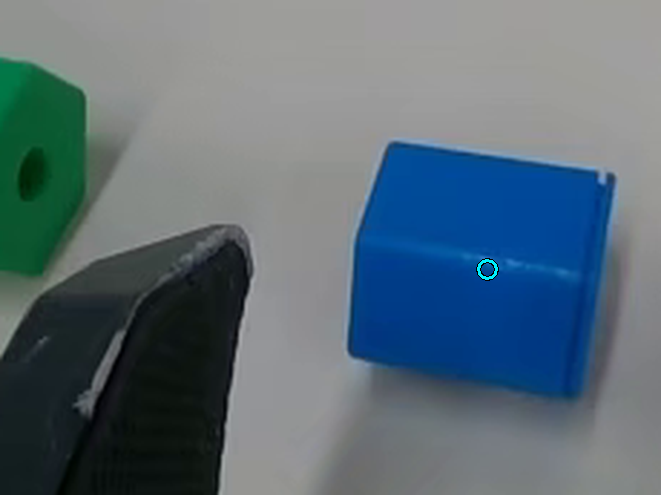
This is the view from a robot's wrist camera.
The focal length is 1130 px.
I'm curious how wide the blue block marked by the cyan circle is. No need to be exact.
3 cm

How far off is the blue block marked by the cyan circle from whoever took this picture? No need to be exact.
13 cm

